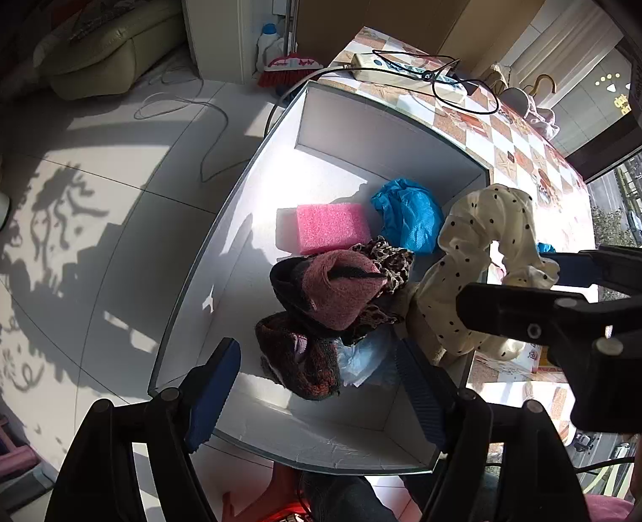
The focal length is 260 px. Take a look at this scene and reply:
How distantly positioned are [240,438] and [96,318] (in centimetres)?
95.2

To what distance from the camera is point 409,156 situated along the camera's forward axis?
0.843 feet

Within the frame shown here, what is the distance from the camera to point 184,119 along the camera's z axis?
912 mm

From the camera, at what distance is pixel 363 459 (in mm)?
145

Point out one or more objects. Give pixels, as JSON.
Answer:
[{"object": "knitted sock", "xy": [341, 291]}]

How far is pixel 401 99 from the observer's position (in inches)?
14.06

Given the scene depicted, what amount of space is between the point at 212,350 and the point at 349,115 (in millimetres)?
268

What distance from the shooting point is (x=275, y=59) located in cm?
83.5

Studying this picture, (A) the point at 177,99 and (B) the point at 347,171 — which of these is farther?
(A) the point at 177,99

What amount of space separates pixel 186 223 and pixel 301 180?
69.0 centimetres

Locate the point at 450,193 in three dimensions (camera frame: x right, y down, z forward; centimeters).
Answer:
(15.6, -8.2, 27.8)

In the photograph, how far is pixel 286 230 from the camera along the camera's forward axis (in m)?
0.264

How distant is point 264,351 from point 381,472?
120 millimetres

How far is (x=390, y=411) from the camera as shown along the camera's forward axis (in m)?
0.229

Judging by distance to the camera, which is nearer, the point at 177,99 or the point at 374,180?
the point at 374,180

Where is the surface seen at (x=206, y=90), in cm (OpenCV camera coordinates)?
(-54.6, -83.4, 96.9)

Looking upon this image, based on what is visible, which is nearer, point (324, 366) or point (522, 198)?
point (522, 198)

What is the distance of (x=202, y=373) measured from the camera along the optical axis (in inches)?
3.18
